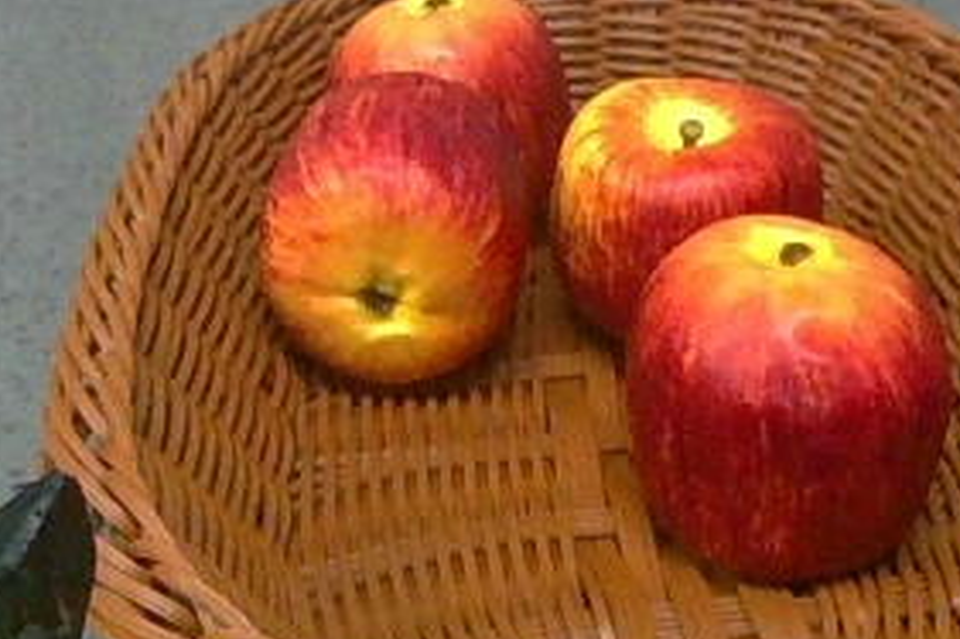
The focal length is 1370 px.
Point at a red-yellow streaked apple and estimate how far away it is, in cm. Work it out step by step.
Location: (667, 155)
Endpoints: (553, 248), (790, 105)
Apparent size = sqrt((790 - 553)**2 + (248 - 105)**2) = 277 px
True size ~ 7.0 cm
Distance = focal length * true size / apparent size = 1370 * 7.0 / 277 = 34.6 cm
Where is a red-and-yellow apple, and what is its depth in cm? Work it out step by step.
Location: (787, 360)
Endpoints: (790, 220), (790, 579)
Apparent size = 579 - 220 = 359 px
True size ~ 7.3 cm
Distance = focal length * true size / apparent size = 1370 * 7.3 / 359 = 27.9 cm
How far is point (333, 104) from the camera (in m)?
0.333
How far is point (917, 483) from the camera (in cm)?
27.4
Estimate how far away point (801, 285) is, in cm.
27.0
